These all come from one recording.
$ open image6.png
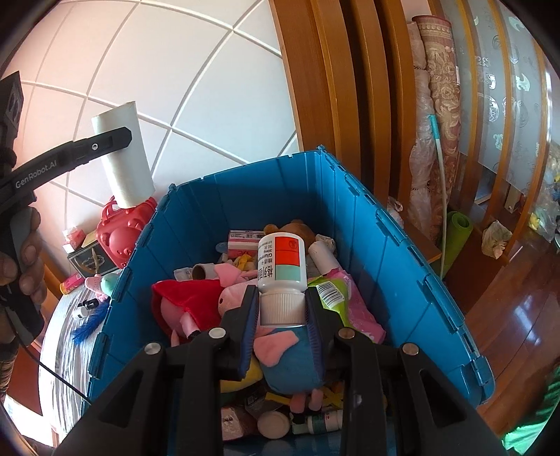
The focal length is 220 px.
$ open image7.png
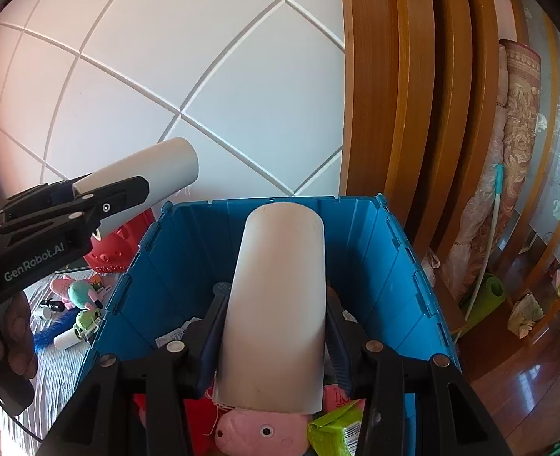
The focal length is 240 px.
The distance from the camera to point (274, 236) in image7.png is 0.117 meters.
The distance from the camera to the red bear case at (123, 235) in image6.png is 0.648 meters.
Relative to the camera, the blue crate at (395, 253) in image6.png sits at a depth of 0.231 meters.
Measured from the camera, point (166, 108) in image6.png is 0.587 meters away.
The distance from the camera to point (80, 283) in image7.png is 0.505 meters.
